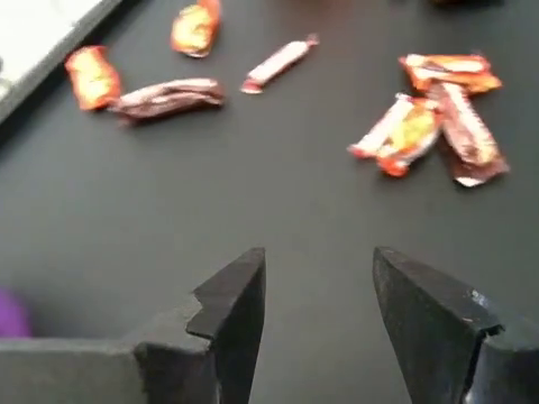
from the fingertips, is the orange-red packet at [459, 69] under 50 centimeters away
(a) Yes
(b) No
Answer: a
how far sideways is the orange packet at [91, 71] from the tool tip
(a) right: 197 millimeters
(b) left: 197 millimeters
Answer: b
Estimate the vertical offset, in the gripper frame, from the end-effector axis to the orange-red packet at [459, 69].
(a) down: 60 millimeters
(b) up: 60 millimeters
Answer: b
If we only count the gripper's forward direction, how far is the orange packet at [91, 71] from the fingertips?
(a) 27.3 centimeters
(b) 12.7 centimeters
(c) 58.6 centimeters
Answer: a
